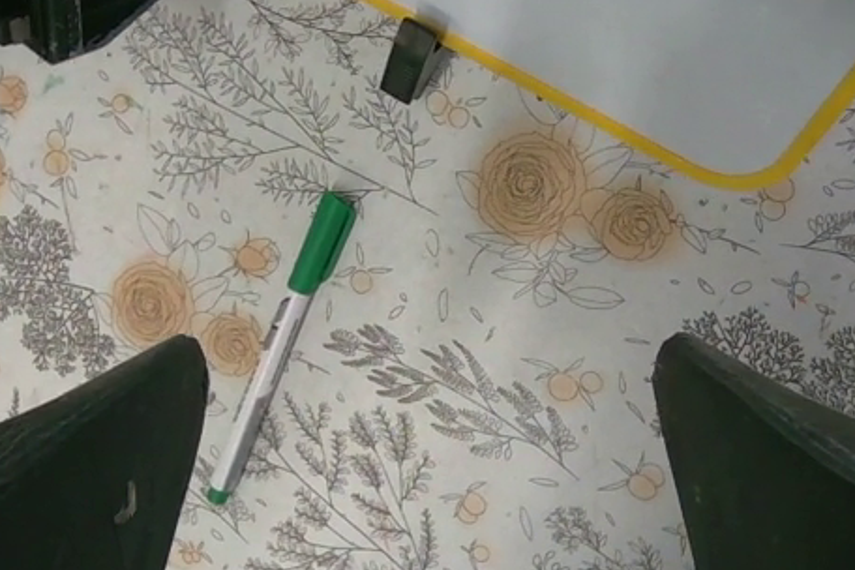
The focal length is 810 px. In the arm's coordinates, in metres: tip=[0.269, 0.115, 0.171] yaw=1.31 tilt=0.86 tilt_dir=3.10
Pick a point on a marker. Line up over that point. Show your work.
Marker: at (334, 210)
Spot straight below the gripper: (542, 280)
Gap right in the image ≈ -0.080 m
Gap up in the image ≈ 0.027 m
Image right, in the arm's axes = (cos(yaw), sin(yaw)) = (cos(1.31), sin(1.31)) = (0.258, 0.966)
Image up, in the arm's axes = (-sin(yaw), cos(yaw)) = (-0.966, 0.258)
Move = gap right × image right + gap up × image up = -0.080 × (0.258, 0.966) + 0.027 × (-0.966, 0.258) = (-0.047, -0.070) m
New position = tip + move = (0.269, 0.115) + (-0.047, -0.070) = (0.222, 0.045) m
Distance to move = √((-0.047)² + (-0.070)²) = 0.084 m
Already lined up (within 0.02 m)? 0.084 ≥ 0.02, so no
